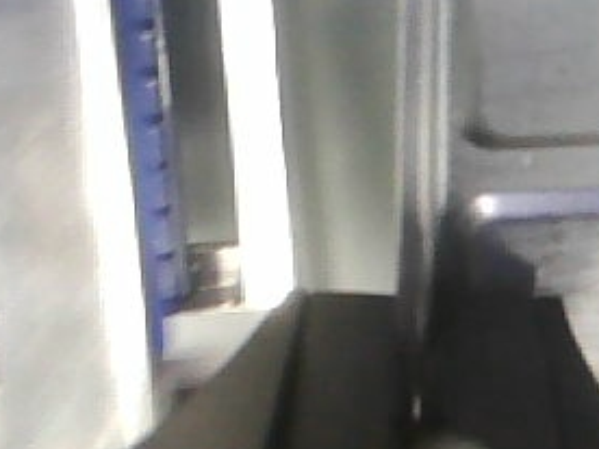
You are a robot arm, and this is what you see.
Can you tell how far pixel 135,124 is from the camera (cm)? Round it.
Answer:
23cm.
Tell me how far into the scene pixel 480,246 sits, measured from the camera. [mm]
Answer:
127mm.
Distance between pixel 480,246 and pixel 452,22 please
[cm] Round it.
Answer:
3cm.
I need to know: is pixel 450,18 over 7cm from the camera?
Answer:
Yes.
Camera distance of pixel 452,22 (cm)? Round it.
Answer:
12cm.
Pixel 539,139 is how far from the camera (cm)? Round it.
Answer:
13cm.
